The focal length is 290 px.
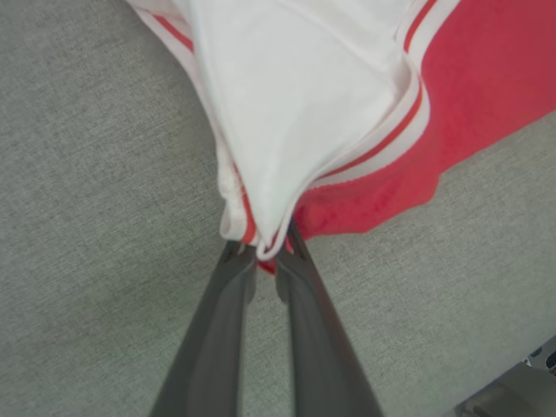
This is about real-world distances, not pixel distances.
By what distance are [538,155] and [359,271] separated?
0.112 metres

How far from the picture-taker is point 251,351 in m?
0.133

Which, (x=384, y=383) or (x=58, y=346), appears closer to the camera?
(x=58, y=346)

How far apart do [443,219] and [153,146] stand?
138 mm

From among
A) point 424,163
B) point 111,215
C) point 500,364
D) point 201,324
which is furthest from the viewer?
point 500,364

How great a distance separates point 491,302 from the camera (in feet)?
0.514

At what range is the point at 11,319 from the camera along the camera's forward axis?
0.110m

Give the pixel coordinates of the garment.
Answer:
[302,115]

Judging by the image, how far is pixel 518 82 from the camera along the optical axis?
0.469 ft

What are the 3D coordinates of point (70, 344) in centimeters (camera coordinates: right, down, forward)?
(-9.1, 6.0, 11.6)

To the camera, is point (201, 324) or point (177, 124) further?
point (177, 124)

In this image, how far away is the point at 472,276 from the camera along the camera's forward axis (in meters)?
0.151

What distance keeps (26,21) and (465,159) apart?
0.200 metres

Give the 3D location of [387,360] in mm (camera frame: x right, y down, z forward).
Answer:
(55, 77, 149)

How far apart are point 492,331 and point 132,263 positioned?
0.189m

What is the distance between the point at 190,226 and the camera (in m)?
0.119

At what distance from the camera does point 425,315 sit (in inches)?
5.87

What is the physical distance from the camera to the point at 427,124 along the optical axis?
132 millimetres
